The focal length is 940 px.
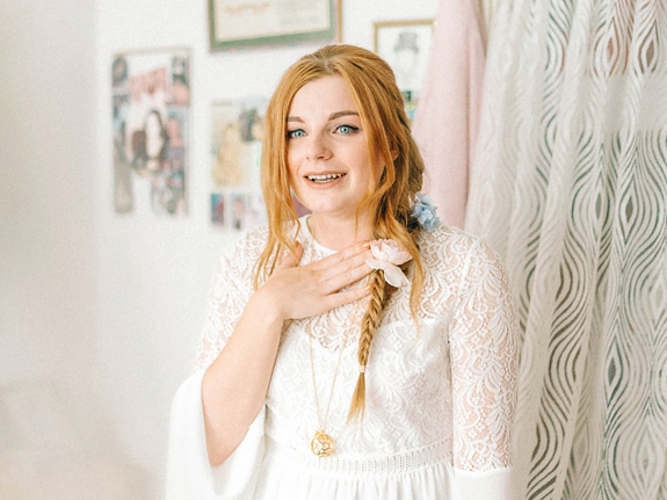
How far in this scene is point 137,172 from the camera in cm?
78

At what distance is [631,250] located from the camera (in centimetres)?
144

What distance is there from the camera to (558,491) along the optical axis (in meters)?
1.46

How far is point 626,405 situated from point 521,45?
1.97 ft

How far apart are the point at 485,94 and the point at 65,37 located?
1.02m

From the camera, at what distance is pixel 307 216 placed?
1113 millimetres

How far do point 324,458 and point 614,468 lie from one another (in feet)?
2.03

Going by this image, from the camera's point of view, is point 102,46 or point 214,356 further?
point 214,356

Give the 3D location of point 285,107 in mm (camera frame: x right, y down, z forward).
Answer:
(-51, -154, 1001)

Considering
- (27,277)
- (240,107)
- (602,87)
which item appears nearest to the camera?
(27,277)

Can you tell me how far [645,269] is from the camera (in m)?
1.44

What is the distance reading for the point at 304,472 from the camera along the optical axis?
1041 mm

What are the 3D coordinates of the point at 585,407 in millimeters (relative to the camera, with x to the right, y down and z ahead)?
(393, 244, 1485)

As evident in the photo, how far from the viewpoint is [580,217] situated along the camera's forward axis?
1466 millimetres

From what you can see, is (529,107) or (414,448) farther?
(529,107)

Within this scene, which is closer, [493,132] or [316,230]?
[316,230]

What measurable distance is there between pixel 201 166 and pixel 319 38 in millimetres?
392

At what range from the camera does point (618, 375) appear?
1.45 metres

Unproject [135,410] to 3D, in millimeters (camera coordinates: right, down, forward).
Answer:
(-152, 122, 731)

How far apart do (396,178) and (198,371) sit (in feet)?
0.99

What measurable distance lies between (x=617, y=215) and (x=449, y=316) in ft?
1.77

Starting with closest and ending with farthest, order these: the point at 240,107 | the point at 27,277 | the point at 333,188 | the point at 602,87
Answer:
the point at 27,277 < the point at 333,188 < the point at 602,87 < the point at 240,107

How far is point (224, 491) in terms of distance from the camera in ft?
3.41
